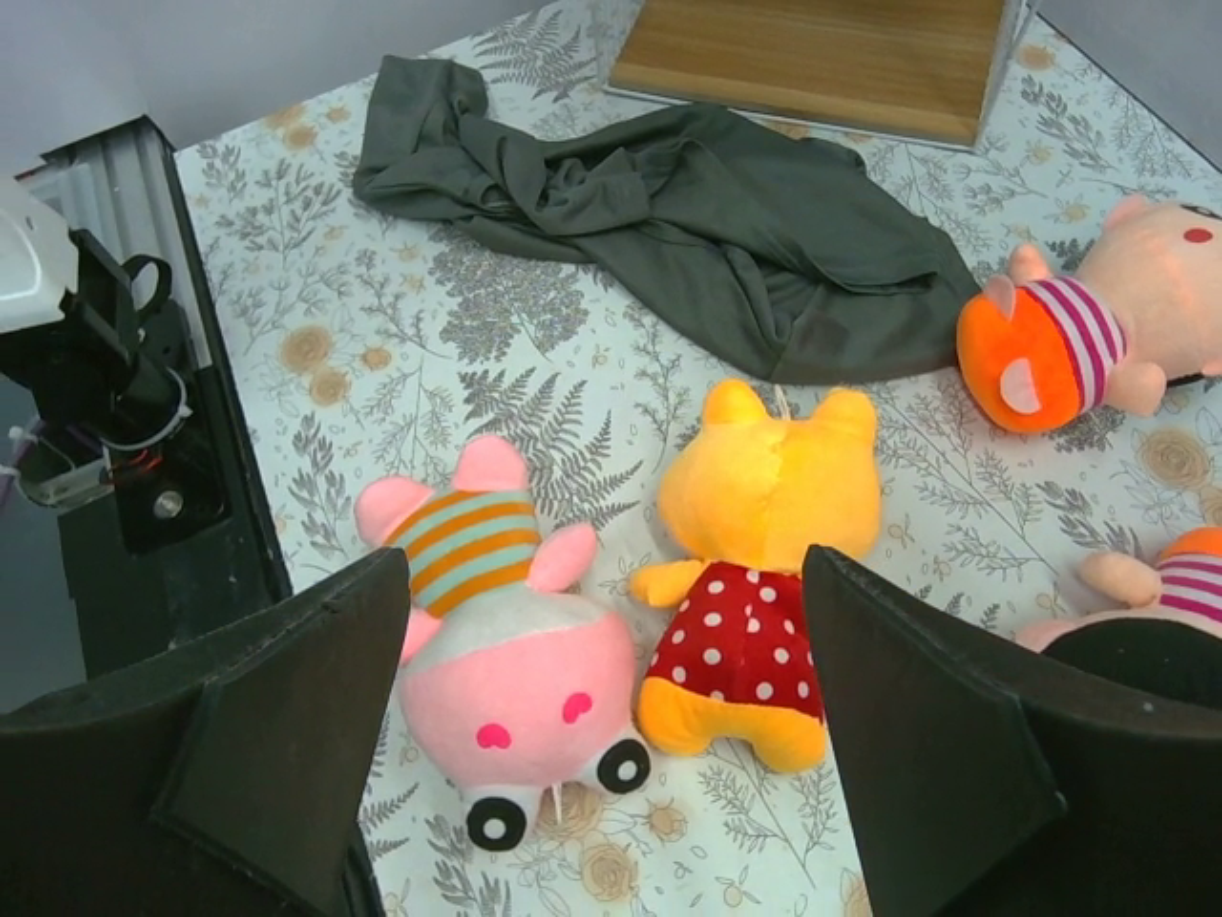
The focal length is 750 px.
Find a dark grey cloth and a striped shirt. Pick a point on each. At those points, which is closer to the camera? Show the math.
Dark grey cloth: at (757, 237), depth ≈ 50.8 cm
Striped shirt: at (1093, 335), depth ≈ 40.8 cm
Compare the depths: 40.8 < 50.8
Closer: striped shirt
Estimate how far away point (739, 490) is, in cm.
38.0
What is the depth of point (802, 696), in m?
0.360
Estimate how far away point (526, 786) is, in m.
0.357
